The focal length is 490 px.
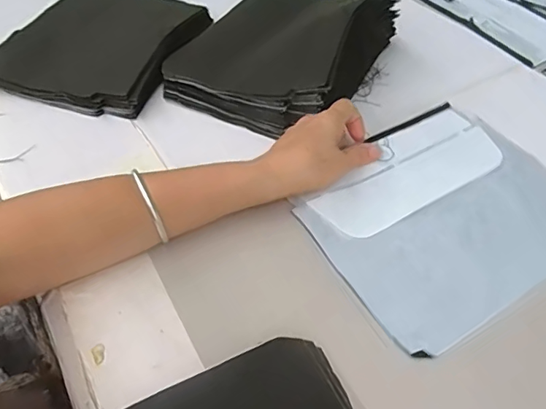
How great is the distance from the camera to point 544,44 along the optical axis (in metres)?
0.66

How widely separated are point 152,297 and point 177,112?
246 millimetres

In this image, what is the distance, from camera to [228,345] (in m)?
0.34

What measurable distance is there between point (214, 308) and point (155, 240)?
0.07 meters

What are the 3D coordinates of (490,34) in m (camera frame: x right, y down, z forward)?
(0.300, -0.235, 0.685)

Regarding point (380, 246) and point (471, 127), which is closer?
point (380, 246)

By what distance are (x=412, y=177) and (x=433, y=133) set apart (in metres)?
0.07

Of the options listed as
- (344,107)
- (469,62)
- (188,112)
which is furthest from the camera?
(469,62)

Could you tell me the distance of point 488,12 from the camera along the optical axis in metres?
0.71

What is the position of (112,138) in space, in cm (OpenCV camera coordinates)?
(-17.5, -7.2, 52.5)

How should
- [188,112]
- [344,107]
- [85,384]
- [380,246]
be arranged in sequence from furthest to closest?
[188,112]
[344,107]
[380,246]
[85,384]

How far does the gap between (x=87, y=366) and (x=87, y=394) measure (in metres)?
0.02

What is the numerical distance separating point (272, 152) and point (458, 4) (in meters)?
0.48

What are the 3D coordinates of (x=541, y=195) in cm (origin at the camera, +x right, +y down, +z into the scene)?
(24.6, -0.8, 45.6)

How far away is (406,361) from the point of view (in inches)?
13.81

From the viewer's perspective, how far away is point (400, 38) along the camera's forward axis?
2.146 feet

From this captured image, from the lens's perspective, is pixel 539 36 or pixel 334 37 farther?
pixel 539 36

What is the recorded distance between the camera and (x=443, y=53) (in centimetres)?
64.7

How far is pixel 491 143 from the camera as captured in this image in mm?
501

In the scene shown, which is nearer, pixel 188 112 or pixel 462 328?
pixel 462 328

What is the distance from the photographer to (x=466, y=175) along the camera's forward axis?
46.8 cm

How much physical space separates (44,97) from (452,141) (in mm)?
437

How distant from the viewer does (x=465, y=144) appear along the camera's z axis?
49.8cm
